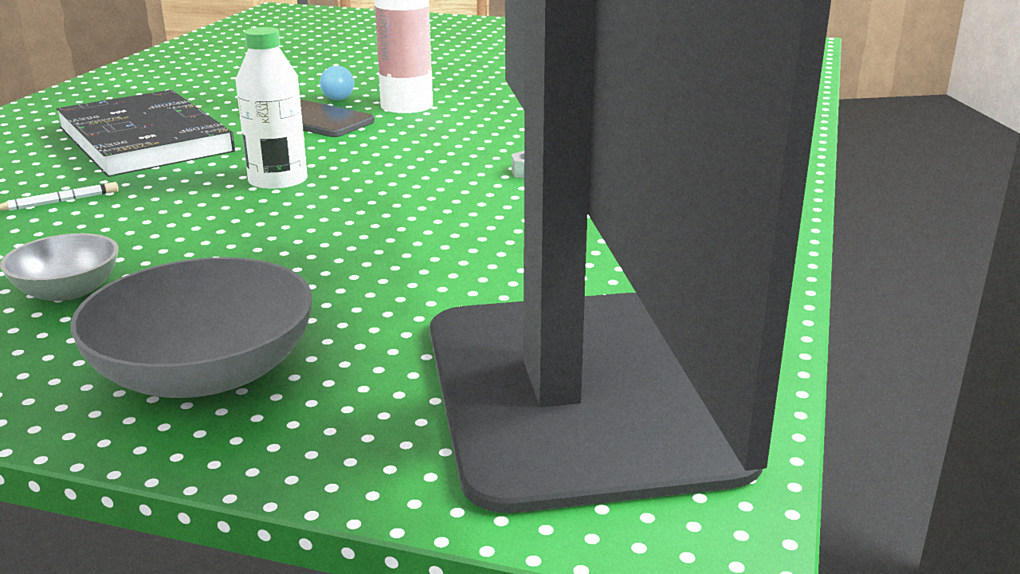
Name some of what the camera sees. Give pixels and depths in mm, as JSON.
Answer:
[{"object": "bowl", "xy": [60, 263], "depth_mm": 782}, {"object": "bottle", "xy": [270, 113], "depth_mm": 919}]

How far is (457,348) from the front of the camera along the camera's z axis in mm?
666

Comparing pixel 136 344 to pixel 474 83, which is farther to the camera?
pixel 474 83

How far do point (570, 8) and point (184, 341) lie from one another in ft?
1.165

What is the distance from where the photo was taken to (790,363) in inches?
26.33

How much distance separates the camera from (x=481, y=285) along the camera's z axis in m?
0.771

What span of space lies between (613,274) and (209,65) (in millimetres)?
789

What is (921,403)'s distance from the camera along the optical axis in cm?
232.4

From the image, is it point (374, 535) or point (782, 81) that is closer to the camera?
point (782, 81)

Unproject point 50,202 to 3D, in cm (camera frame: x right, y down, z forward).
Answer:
(-41.2, -7.6, 91.5)

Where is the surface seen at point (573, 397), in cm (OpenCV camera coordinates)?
(3.8, 6.5, 60.6)

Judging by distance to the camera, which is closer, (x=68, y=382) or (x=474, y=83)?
(x=68, y=382)

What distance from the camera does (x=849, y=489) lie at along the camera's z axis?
2048 mm

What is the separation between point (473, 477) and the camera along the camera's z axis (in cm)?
54.4

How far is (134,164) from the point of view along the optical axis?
0.990 m

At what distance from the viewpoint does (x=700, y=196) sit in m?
0.379

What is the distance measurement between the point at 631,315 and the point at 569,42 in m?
0.249

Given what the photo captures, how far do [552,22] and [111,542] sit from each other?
1.713m
